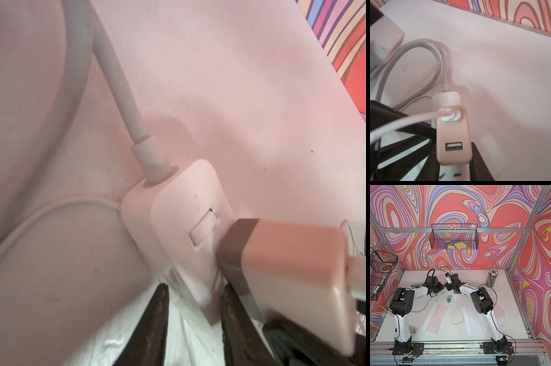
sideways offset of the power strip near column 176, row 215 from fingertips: left 6 mm
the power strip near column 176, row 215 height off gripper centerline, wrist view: up 37 mm
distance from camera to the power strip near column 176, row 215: 85 mm
